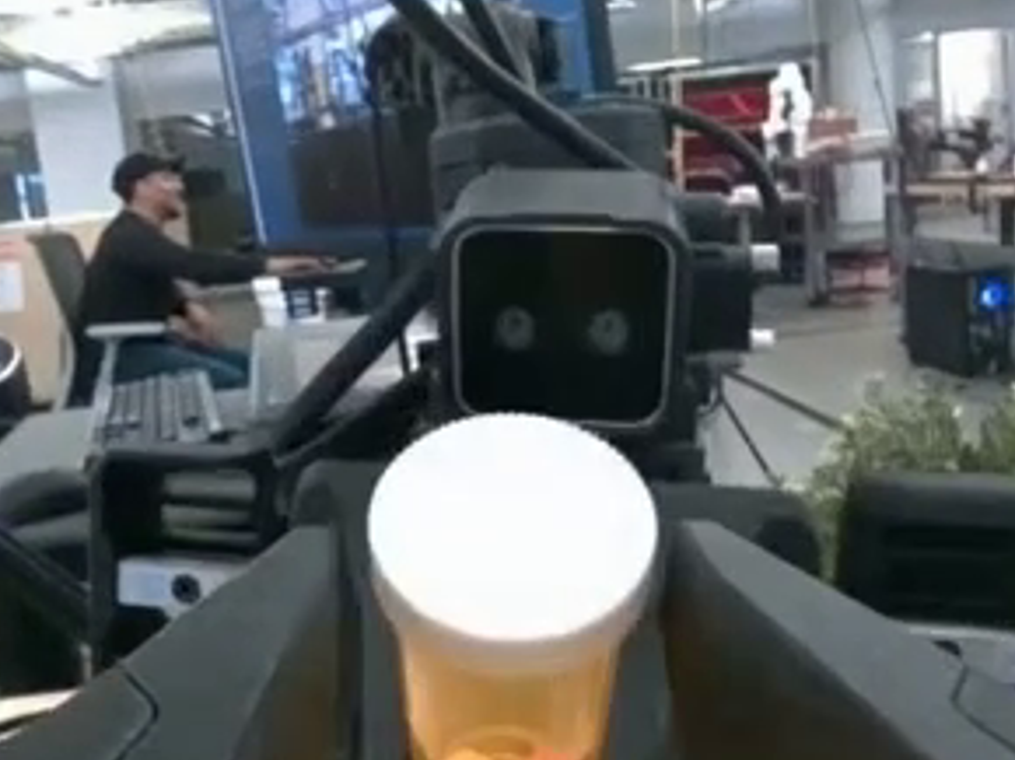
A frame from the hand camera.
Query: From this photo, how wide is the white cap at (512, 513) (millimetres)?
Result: 26 millimetres
